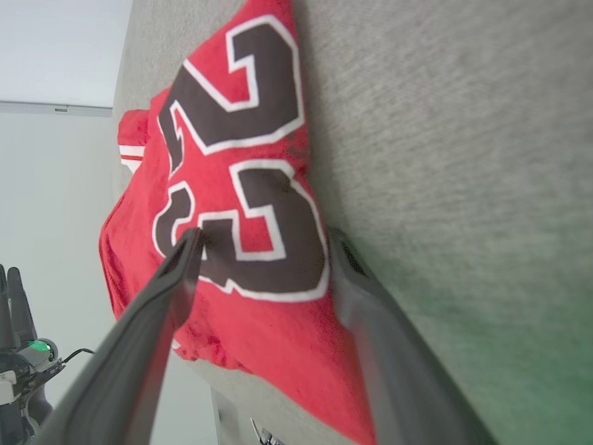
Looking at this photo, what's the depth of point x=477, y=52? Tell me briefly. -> By my estimate, point x=477, y=52 is 2.7 inches from the camera.
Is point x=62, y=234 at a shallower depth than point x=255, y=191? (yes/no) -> No.
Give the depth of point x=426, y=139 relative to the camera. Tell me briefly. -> The image puts point x=426, y=139 at a depth of 3.2 inches.
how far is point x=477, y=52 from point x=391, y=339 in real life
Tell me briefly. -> The 3D distance between point x=391, y=339 and point x=477, y=52 comes to 2.6 inches.
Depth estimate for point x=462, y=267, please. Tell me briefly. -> The z-distance from the camera to point x=462, y=267 is 3.2 inches.
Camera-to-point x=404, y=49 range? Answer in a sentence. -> From where the picture was taken, point x=404, y=49 is about 3.1 inches away.
